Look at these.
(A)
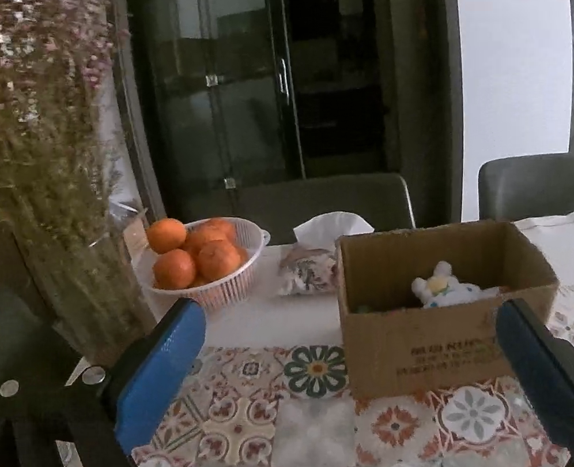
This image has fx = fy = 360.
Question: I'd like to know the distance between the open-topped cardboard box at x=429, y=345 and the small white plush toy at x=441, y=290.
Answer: 9.6 centimetres

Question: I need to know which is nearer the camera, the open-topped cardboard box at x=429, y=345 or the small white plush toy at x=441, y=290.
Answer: the open-topped cardboard box

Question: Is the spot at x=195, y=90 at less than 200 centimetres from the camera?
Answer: yes

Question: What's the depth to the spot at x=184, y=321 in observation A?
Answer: 10.8 centimetres

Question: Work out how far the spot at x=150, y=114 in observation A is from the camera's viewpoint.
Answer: 162.4 centimetres

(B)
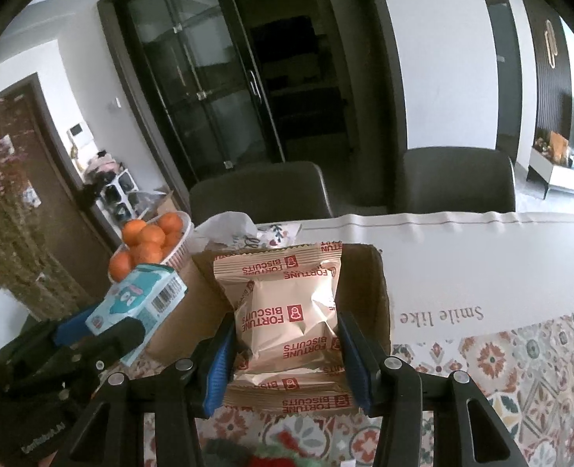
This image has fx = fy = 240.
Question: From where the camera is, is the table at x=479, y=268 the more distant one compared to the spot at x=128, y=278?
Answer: yes

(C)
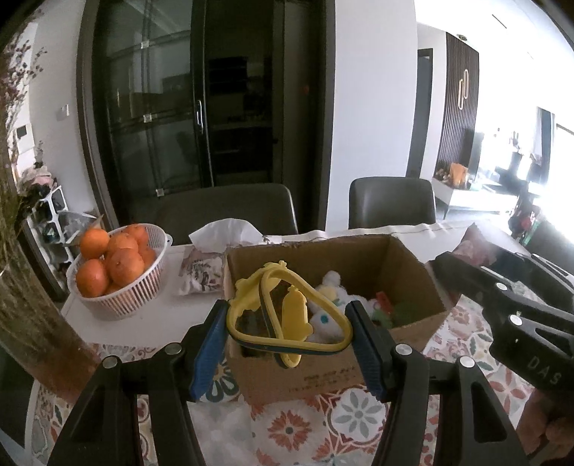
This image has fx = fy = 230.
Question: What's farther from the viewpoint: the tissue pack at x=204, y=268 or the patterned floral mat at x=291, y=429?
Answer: the tissue pack

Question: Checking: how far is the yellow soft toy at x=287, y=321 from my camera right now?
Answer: 11.6 centimetres

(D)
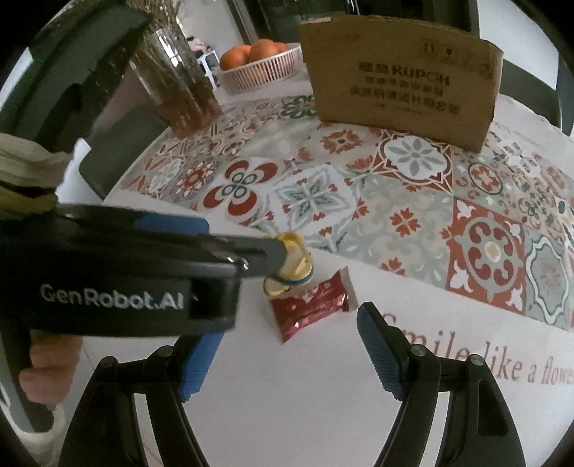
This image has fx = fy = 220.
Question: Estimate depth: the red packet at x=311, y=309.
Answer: 14.1 centimetres

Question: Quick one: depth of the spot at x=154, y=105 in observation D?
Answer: 32.3 centimetres

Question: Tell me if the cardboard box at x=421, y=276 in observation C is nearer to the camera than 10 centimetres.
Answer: no

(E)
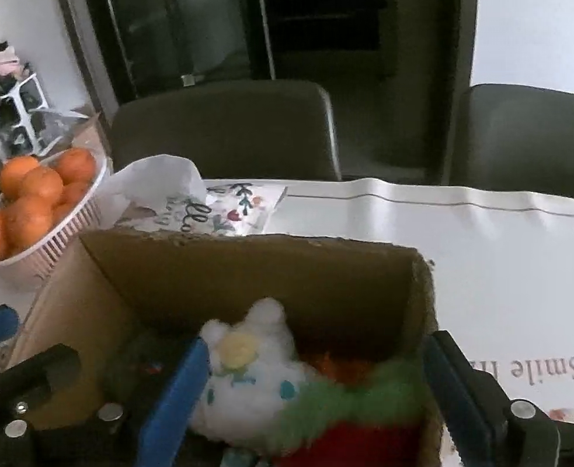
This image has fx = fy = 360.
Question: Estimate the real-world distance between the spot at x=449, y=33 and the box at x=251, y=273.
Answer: 129.2 centimetres

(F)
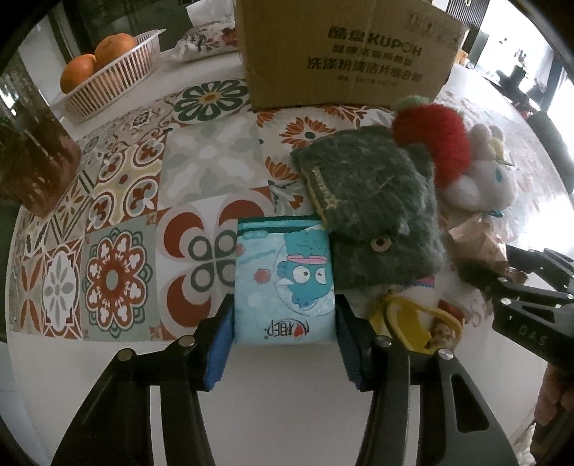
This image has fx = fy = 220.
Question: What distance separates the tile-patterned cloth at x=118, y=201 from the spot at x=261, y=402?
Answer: 20.2 centimetres

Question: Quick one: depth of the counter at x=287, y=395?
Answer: 11.3 centimetres

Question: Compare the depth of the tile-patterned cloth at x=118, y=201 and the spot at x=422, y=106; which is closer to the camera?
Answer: the spot at x=422, y=106

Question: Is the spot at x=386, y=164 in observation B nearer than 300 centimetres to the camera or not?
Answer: yes

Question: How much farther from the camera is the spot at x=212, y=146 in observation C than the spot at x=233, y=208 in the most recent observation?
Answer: 115.9 centimetres

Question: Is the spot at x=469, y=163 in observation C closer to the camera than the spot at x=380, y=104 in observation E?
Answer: no

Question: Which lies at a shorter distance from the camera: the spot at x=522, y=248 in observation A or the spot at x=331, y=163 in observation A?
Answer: the spot at x=522, y=248 in observation A

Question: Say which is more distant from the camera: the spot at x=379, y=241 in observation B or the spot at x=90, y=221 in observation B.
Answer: the spot at x=90, y=221 in observation B

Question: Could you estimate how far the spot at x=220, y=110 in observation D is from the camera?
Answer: 39.9 centimetres

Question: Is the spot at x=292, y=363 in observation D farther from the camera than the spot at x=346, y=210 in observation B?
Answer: no

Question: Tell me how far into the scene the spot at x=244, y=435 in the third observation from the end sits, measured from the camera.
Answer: 11.9 centimetres

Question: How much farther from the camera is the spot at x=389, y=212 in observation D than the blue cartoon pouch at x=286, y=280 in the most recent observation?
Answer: 7.6 centimetres

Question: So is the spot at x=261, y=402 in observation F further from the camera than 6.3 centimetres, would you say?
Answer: yes

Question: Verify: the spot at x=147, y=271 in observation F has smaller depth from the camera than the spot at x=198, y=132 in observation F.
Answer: yes

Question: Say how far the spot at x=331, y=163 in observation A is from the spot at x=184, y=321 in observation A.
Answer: 168.6 centimetres

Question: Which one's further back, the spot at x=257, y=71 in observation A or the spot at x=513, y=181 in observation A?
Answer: the spot at x=257, y=71 in observation A

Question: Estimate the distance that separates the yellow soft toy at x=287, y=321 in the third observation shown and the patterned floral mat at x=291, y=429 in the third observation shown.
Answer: 21.7 centimetres

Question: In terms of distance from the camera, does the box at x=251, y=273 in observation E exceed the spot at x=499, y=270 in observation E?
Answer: no

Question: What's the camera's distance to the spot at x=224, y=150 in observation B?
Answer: 147.7 centimetres

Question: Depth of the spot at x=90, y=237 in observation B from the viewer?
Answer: 151.3 centimetres

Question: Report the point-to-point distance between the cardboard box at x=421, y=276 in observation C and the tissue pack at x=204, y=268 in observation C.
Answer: 34.7 centimetres

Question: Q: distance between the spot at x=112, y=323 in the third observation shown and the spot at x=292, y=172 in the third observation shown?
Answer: 145.3 centimetres

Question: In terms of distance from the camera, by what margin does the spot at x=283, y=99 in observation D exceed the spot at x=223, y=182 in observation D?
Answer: 9.1 centimetres

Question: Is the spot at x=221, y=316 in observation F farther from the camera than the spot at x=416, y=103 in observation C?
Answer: no

